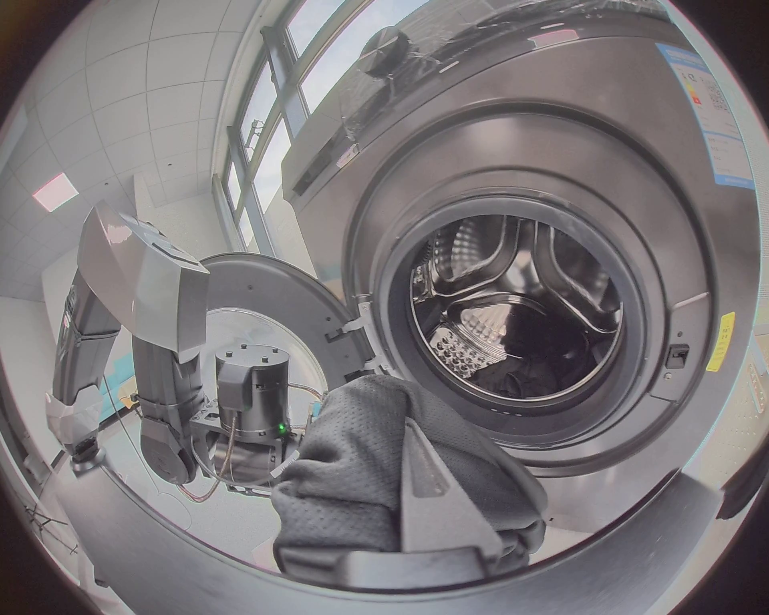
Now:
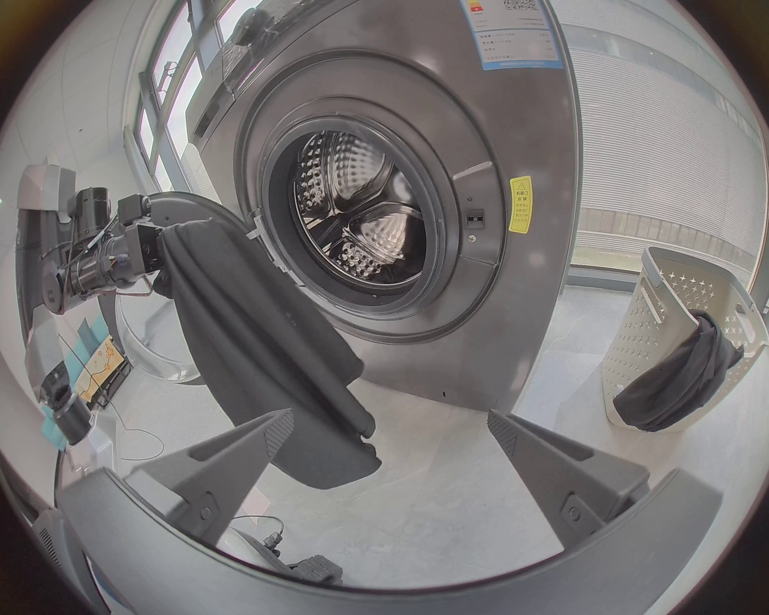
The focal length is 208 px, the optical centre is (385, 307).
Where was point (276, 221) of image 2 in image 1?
[390, 312]
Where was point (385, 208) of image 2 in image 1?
[495, 297]
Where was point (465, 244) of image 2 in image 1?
[659, 381]
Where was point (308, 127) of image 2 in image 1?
[482, 207]
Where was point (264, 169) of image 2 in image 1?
[391, 249]
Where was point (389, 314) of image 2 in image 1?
[526, 445]
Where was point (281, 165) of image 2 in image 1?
[415, 247]
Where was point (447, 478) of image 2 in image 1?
out of view
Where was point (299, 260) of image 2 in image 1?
[410, 362]
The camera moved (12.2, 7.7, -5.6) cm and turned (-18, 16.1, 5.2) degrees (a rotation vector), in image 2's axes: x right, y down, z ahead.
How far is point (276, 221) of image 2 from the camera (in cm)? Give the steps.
Same point in image 1: (390, 312)
Lens distortion: too large to triangulate
Estimated depth ≈ 33.9 cm
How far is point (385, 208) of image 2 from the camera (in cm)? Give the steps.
Same point in image 1: (495, 297)
Lens distortion: too large to triangulate
Estimated depth ≈ 54.0 cm
